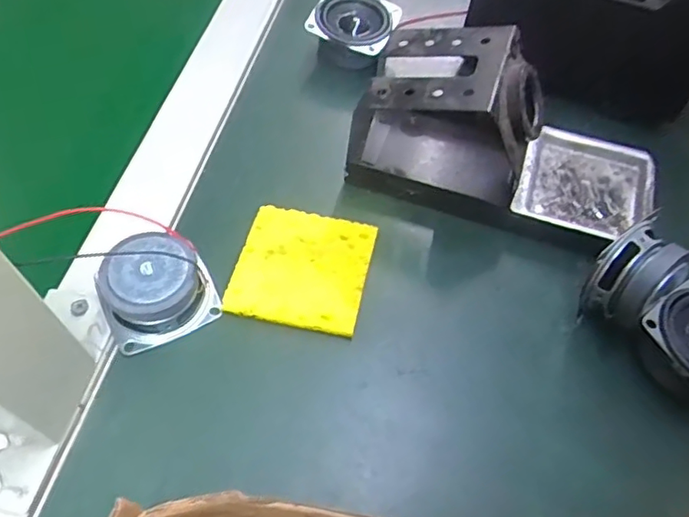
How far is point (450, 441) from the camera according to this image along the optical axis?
10.55 inches

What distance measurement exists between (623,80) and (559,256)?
20.7 cm

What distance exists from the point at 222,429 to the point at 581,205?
0.736ft

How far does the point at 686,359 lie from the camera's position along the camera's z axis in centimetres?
25.6

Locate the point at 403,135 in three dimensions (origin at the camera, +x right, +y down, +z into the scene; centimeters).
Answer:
(3.7, -7.6, 35.8)

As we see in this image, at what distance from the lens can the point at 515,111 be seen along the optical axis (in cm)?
28.1

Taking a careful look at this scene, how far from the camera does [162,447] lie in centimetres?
25.6

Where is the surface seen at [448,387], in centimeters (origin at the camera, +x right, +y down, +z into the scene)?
(4.9, 6.1, 27.5)

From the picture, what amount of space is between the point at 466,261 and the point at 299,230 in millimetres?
91

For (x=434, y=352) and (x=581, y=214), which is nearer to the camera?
(x=434, y=352)

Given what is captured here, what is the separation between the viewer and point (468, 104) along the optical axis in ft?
0.891

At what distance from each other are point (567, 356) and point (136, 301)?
0.205 metres

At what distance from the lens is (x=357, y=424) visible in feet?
0.899

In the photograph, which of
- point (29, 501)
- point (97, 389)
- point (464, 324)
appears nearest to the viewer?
point (29, 501)

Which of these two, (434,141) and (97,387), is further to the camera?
(434,141)

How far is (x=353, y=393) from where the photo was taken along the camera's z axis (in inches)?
10.93

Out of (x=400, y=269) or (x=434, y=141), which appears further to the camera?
(x=434, y=141)

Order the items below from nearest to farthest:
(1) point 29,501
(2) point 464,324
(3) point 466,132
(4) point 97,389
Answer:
(1) point 29,501
(4) point 97,389
(2) point 464,324
(3) point 466,132

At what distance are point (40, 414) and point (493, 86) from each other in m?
0.245

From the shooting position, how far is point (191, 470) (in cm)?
25.6

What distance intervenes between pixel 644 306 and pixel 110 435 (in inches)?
9.53

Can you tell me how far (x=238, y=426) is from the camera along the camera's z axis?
270mm

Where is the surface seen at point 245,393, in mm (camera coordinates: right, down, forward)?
(-47, 64, 275)
